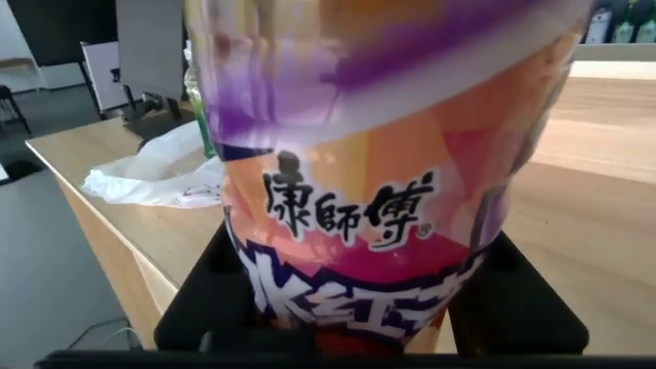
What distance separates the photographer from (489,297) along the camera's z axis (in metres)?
0.076

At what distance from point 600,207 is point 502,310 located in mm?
416

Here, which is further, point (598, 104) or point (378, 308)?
point (598, 104)

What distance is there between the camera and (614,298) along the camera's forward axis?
273 millimetres

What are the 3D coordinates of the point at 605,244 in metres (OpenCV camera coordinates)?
(0.280, 0.059, 0.328)

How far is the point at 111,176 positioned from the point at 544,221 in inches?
23.16

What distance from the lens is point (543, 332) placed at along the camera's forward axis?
6.7cm

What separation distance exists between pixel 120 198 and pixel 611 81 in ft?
2.080

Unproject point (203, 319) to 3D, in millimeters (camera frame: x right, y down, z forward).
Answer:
(-26, 29, 70)

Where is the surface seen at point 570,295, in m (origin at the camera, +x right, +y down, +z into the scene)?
(0.210, 0.095, 0.281)

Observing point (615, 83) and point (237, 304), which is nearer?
point (237, 304)

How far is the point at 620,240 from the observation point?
33.1cm

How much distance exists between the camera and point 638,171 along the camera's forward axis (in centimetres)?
42.2

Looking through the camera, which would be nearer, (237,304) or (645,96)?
(237,304)

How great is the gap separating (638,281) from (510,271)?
0.310 meters

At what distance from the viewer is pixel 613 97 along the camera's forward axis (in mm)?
402

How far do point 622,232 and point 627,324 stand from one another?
131 mm

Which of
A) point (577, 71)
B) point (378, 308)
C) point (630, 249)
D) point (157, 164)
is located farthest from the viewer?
point (157, 164)

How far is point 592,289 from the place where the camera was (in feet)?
0.930

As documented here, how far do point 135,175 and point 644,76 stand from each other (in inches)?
27.45

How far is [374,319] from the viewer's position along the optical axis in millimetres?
70

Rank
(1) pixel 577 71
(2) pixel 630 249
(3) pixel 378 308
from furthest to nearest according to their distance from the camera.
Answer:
(1) pixel 577 71, (2) pixel 630 249, (3) pixel 378 308

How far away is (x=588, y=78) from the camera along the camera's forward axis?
1.338 feet
